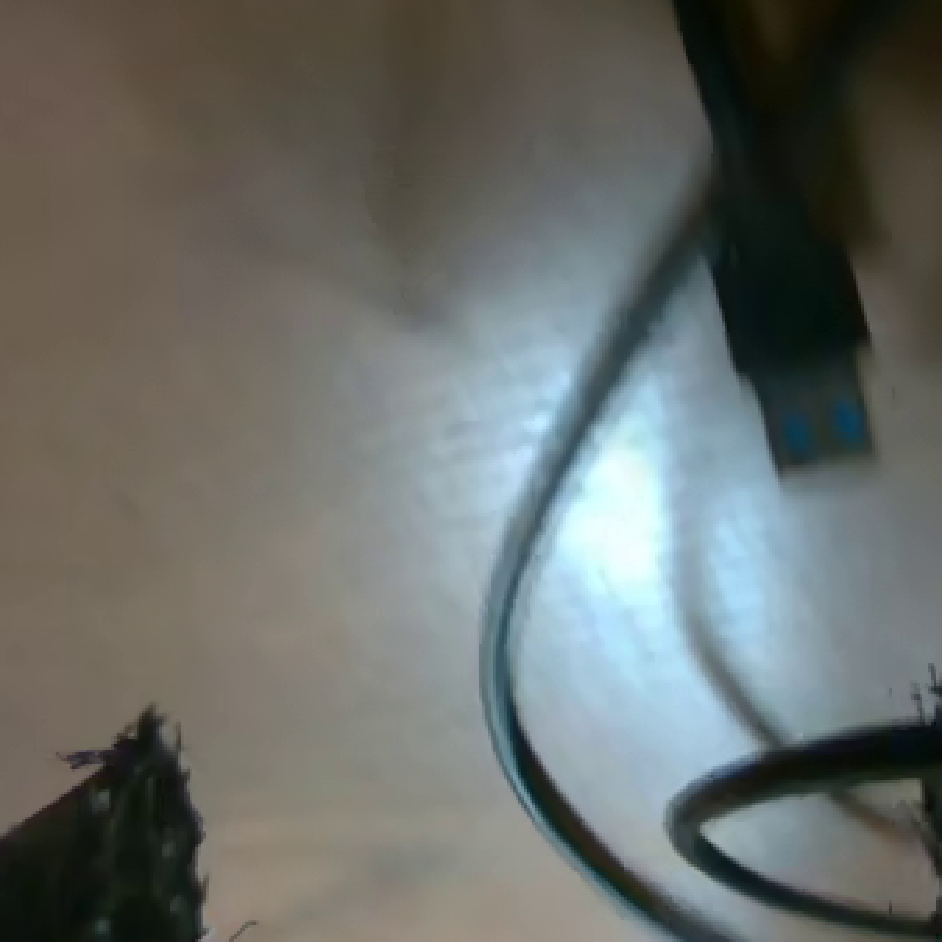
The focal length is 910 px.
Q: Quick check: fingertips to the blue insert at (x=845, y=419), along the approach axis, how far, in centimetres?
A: Only counting the approach direction, the blue insert at (x=845, y=419) is forward of the fingertip plane by 5 cm.
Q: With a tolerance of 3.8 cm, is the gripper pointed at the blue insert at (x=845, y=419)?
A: No.
